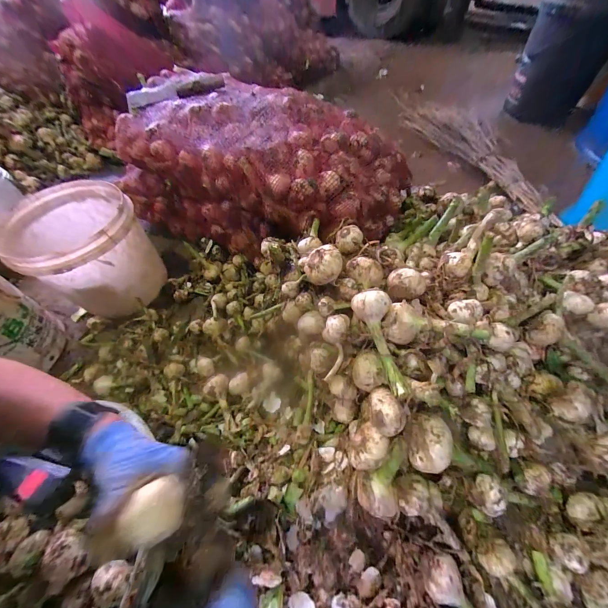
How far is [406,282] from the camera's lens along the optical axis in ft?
1.267

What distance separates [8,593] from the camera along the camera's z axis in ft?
1.155

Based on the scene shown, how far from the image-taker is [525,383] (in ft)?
1.363

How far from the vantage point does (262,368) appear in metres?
0.546

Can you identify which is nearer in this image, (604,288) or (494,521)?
(494,521)

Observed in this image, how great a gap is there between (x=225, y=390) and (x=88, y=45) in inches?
58.72

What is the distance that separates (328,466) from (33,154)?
159.2 cm

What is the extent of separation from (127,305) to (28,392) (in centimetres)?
42.4

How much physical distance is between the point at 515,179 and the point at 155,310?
1.066 metres

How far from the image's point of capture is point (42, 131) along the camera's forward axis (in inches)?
45.99

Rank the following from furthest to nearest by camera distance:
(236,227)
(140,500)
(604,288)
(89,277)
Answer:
(236,227) > (89,277) > (604,288) > (140,500)

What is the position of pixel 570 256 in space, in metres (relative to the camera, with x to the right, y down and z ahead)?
(0.553, -0.098, 0.553)

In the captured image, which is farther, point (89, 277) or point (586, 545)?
point (89, 277)

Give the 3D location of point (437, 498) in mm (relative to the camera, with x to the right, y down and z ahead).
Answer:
(190, 277, 386)

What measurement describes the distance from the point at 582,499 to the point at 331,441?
1.157ft

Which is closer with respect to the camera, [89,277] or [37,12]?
[89,277]

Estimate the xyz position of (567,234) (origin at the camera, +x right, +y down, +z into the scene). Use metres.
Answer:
(0.524, -0.138, 0.528)

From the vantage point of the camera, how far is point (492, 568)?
34.0 cm

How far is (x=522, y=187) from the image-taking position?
29.69 inches

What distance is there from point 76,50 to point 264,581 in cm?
179.2

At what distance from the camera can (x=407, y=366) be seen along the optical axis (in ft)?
1.223

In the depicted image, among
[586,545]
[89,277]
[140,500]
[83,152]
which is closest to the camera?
[140,500]

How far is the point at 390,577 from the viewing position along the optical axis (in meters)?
0.369
